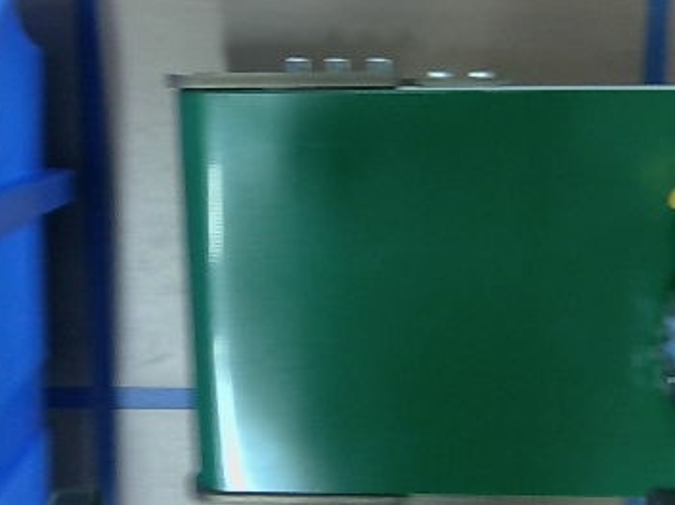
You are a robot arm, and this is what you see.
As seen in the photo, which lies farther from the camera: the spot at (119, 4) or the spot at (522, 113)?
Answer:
The spot at (119, 4)
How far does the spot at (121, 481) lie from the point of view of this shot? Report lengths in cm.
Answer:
~41.3 cm
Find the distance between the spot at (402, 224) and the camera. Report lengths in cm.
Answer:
~31.8 cm
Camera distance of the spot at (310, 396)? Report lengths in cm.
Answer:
~33.1 cm
